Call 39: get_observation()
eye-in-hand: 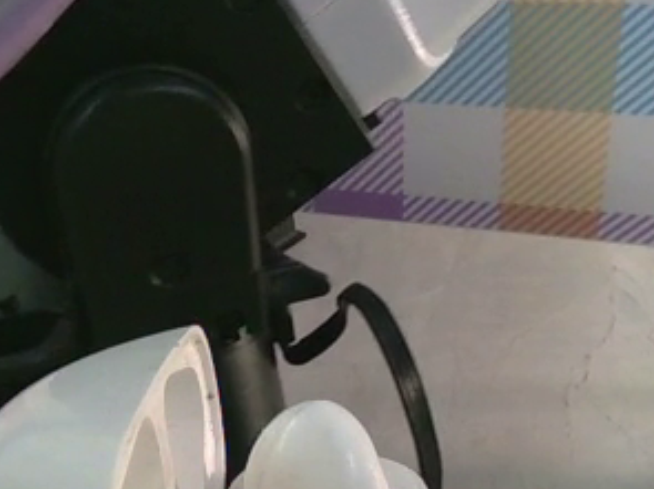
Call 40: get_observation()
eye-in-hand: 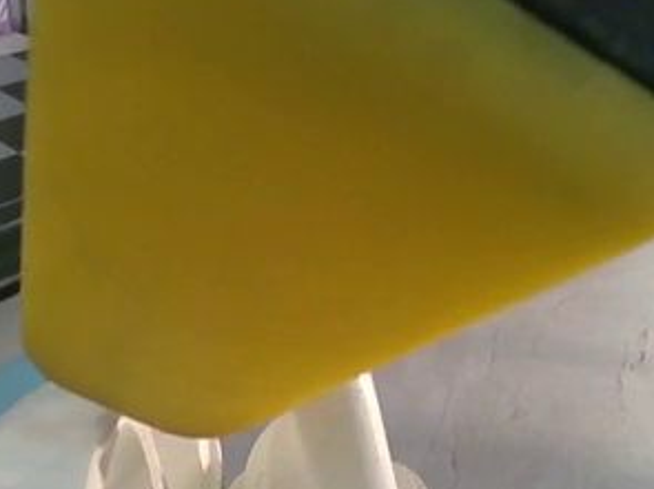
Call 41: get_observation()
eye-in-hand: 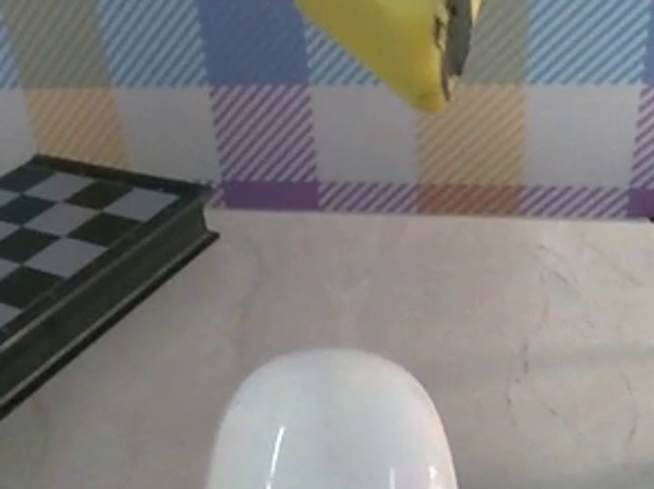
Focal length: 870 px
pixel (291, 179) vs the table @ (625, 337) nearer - the table @ (625, 337)
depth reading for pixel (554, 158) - 72.3 centimeters
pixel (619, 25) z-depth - 66.3 centimeters
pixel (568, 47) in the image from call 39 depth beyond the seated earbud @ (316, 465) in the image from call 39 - 62.9 centimeters
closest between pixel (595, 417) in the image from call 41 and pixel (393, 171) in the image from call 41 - pixel (595, 417) in the image from call 41
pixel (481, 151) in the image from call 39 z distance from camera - 76.8 centimeters
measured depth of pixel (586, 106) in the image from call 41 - 69.8 centimeters
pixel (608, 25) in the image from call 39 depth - 69.0 centimeters
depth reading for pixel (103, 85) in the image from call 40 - 3.8 centimeters
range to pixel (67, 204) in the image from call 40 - 4.3 centimeters
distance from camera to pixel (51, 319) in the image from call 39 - 16.5 centimeters
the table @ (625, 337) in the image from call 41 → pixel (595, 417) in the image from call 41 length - 7.9 centimeters
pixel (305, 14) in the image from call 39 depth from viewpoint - 15.2 centimeters
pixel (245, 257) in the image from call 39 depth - 15.1 centimeters
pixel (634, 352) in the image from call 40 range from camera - 46.2 centimeters
